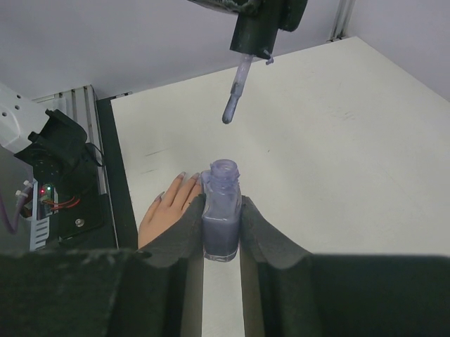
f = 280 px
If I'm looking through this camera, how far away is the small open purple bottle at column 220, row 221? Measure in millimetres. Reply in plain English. The small open purple bottle at column 220, row 221 has a depth from the camera of 116 millimetres.
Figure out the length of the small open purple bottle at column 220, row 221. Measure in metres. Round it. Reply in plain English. The longest measurement of the small open purple bottle at column 220, row 221 is around 0.05 metres.
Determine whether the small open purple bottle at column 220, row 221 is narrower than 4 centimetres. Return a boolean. true
